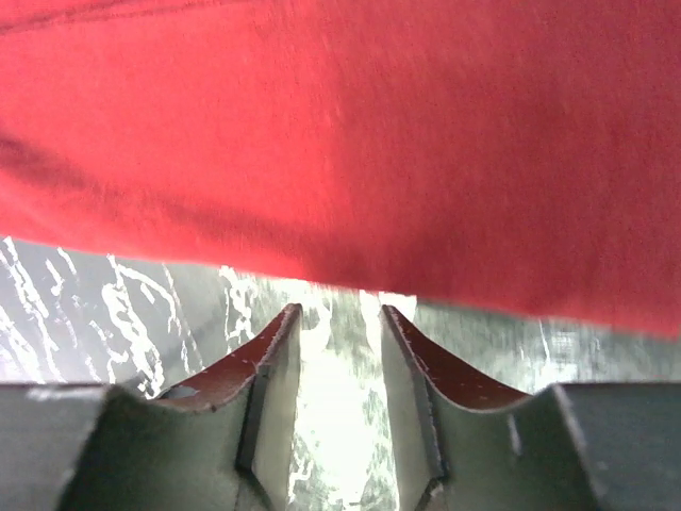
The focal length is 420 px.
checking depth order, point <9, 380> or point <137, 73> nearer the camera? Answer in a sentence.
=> Point <137, 73> is nearer the lens.
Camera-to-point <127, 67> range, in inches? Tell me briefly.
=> 6.4 inches.
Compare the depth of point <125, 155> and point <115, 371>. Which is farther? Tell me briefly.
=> point <115, 371>
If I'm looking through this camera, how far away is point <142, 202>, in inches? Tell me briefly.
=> Looks like 7.3 inches.
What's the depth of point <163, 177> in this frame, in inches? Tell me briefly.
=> Close to 7.0 inches.
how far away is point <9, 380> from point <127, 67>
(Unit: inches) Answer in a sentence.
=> It's about 14.1 inches.
